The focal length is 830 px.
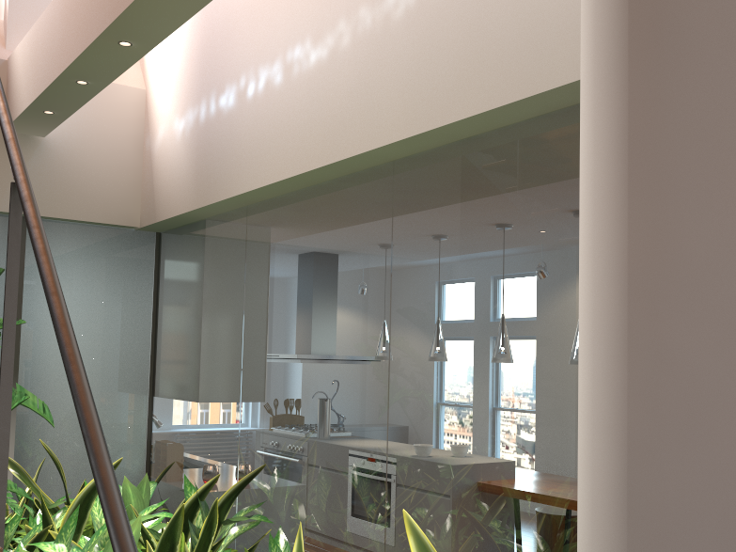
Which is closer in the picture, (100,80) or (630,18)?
(630,18)

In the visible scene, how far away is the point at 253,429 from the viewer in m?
3.84

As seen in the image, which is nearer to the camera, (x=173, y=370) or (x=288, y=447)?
(x=288, y=447)

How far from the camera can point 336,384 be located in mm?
3288

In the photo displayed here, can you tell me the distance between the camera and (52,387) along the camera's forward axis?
4.63m

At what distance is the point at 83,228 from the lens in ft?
15.7

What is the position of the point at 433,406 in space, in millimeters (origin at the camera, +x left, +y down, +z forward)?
(-221, 439, 2783)

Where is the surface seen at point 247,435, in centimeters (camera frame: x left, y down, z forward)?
(56, 75, 389)

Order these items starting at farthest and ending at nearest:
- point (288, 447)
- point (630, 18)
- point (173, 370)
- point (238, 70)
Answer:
point (173, 370), point (238, 70), point (288, 447), point (630, 18)

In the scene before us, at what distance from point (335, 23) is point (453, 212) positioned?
0.96 metres

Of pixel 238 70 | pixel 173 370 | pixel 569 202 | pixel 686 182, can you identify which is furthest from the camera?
pixel 173 370

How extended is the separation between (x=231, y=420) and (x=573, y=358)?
2.18m

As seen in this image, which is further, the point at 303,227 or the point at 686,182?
the point at 303,227

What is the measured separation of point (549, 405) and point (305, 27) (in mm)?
1901

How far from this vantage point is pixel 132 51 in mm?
3285

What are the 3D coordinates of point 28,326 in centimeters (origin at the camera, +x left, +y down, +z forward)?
(186, 28, 459)

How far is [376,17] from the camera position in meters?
2.99

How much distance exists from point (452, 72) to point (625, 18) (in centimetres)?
162

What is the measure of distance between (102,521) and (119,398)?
4.57 feet

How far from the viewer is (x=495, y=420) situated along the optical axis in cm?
253

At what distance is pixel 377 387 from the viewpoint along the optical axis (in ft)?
10.0

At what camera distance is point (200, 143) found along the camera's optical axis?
4229 mm

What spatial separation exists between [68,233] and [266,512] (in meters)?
2.08
